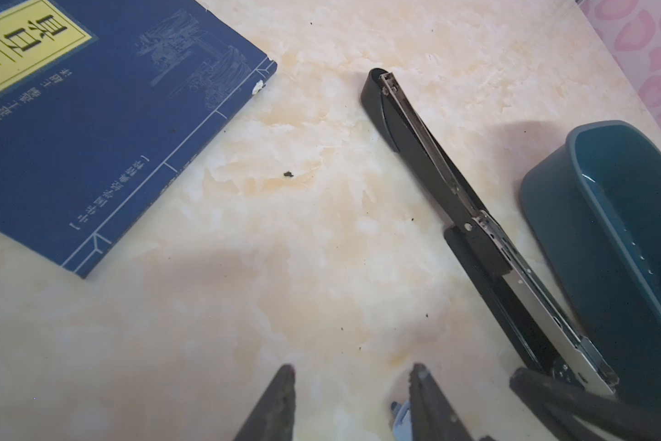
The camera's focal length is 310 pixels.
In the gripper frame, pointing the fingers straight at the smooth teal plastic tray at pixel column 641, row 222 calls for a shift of 32.4 cm right and 7.9 cm down.
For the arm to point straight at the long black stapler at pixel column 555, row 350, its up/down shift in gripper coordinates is 10.9 cm down.
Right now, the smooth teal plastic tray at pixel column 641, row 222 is 40.4 cm from the gripper tips.
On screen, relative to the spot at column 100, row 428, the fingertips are higher.
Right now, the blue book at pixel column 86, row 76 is 21.3 cm from the gripper tips.
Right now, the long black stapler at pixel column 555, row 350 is 21.6 cm from the gripper tips.
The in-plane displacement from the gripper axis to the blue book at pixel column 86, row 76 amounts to 15.1 cm left and 7.1 cm up.
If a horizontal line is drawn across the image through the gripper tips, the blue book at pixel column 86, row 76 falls above it.
